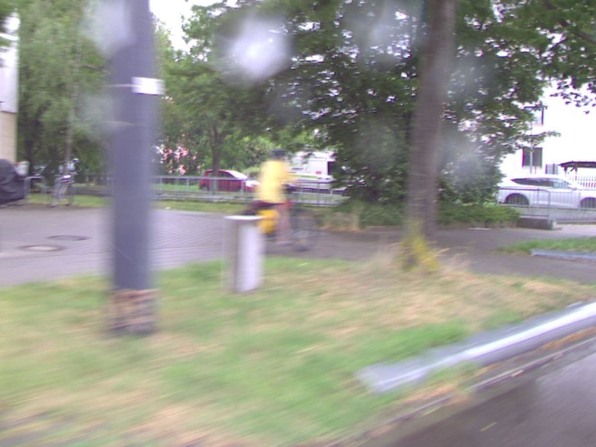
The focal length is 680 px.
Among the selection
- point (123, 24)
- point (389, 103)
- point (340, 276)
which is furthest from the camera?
point (389, 103)

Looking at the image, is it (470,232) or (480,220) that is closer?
(470,232)

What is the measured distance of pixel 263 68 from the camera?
54.0ft

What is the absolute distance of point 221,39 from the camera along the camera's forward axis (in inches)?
669

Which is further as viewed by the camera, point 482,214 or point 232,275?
point 482,214

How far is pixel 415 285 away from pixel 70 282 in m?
3.64

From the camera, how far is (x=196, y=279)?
7.74 meters

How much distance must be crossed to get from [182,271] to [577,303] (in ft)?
14.1

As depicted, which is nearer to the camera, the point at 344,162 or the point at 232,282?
the point at 232,282

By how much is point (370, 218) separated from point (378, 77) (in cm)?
326

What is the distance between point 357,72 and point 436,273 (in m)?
10.4

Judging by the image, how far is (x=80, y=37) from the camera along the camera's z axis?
20.5 metres

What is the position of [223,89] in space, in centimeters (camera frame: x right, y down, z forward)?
(-192, -334, 1752)

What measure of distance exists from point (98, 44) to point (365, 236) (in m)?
10.3

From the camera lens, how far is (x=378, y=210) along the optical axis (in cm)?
1727

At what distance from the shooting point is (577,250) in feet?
47.9

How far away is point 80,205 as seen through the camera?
19.4 metres

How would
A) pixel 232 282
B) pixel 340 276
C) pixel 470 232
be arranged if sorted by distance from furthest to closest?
pixel 470 232 > pixel 340 276 > pixel 232 282

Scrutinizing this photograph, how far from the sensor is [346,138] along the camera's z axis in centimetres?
1677

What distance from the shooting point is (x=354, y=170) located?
19.5 metres

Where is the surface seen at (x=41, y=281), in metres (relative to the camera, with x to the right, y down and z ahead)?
(-2.72, 0.61, 6.91)

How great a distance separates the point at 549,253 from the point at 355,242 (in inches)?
150

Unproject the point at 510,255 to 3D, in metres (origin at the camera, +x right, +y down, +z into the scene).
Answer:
(3.78, 0.55, 13.48)
